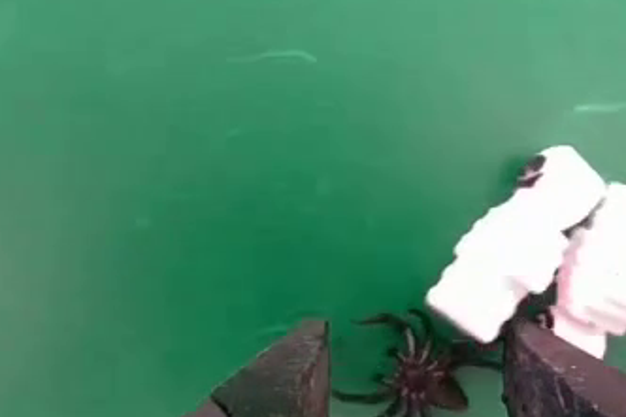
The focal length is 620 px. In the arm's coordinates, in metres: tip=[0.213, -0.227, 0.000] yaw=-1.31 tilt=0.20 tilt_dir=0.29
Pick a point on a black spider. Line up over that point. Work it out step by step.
Black spider: at (415, 382)
Spot straight below the gripper: (431, 345)
Gap right in the image ≈ -0.003 m
Gap up in the image ≈ -0.007 m
Image right, in the arm's axes = (cos(yaw), sin(yaw)) = (cos(-1.31), sin(-1.31)) = (0.258, -0.966)
Image up, in the arm's axes = (-sin(yaw), cos(yaw)) = (0.966, 0.258)
Move = gap right × image right + gap up × image up = -0.003 × (0.258, -0.966) + (-0.007) × (0.966, 0.258) = (-0.008, 0.001) m
Goal = tip + move = (0.213, -0.227) + (-0.008, 0.001) = (0.205, -0.226) m
Length of the move = √((-0.008)² + 0.001²) = 0.008 m
Lined up to begin with (within 0.02 m)? 0.008 < 0.02, so yes
